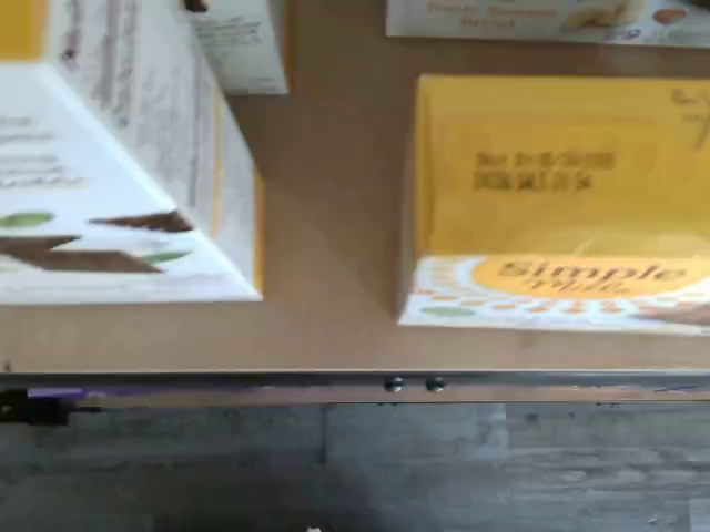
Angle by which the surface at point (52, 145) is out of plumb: 1°
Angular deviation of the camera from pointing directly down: 12°
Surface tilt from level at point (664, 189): 4°
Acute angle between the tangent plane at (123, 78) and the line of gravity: 0°
